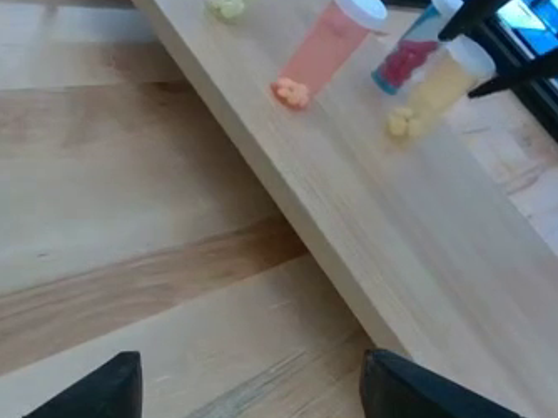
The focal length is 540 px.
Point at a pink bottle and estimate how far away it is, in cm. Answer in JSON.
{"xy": [355, 14], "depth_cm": 24.7}
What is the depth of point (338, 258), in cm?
24.4
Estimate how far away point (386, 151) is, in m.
0.314
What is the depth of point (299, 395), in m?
0.253
